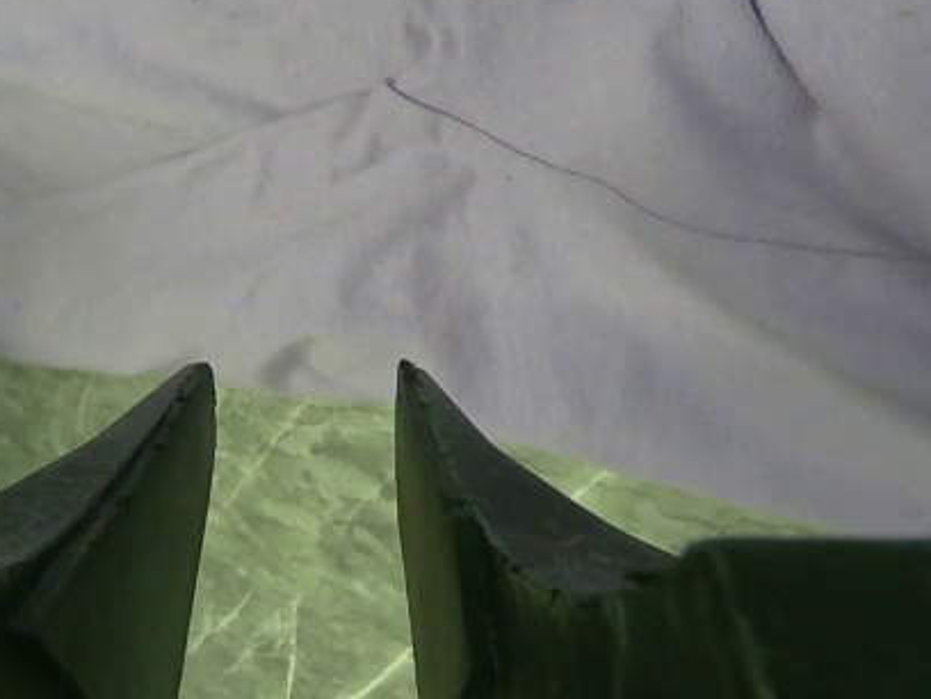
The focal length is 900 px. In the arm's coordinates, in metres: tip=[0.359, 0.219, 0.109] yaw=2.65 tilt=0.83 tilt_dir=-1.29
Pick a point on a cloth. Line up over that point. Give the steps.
Cloth: at (580, 71)
Going straight down, the gripper lands at: (547, 255)
Error right in the image ≈ 0.011 m
Error up in the image ≈ 0.045 m
Image right, in the arm's axes = (cos(yaw), sin(yaw)) = (cos(2.65), sin(2.65)) = (-0.882, 0.472)
Image up, in the arm's axes = (-sin(yaw), cos(yaw)) = (-0.472, -0.882)
Move = error right * image right + error up * image up = 0.011 * (-0.882, 0.472) + 0.045 * (-0.472, -0.882) = (-0.031, -0.034) m
Goal = tip + move = (0.359, 0.219) + (-0.031, -0.034) = (0.328, 0.185) m
Length of the move = sqrt((-0.031)^2 + (-0.034)^2) = 0.046 m
Already lined up (within 0.02 m)? 0.046 >= 0.02, so no
